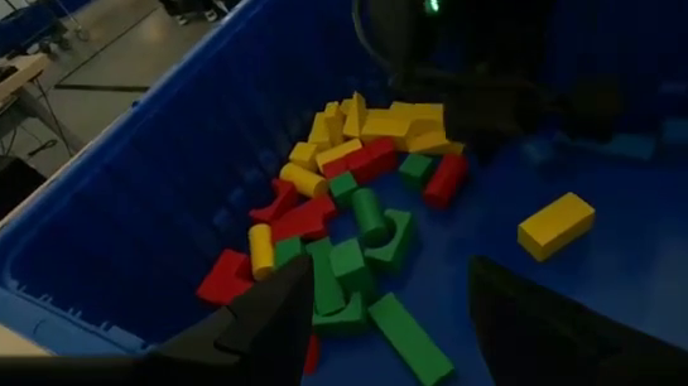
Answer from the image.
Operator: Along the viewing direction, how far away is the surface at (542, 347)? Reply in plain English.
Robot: Its depth is about 7.0 centimeters.
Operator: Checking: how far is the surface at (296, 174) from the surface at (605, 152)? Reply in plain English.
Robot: I get 35.3 centimeters.
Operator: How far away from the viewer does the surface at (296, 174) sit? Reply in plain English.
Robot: About 51.9 centimeters from the camera.
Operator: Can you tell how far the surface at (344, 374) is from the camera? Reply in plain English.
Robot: I'd estimate 37.1 centimeters.
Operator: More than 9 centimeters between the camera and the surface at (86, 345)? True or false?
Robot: True.
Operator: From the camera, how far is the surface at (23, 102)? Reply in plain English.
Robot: Its depth is about 191.2 centimeters.
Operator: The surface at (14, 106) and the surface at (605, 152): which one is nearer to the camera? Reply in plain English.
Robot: It's the surface at (605, 152).
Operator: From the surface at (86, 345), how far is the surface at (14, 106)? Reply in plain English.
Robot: They're about 221.9 centimeters apart.
